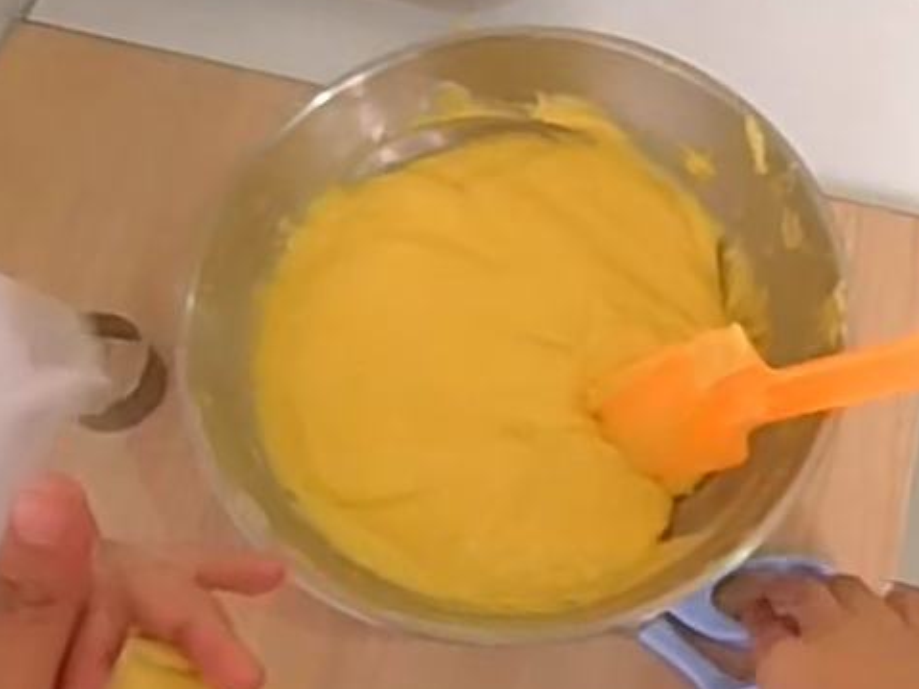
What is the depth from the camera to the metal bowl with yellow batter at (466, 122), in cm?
60.0
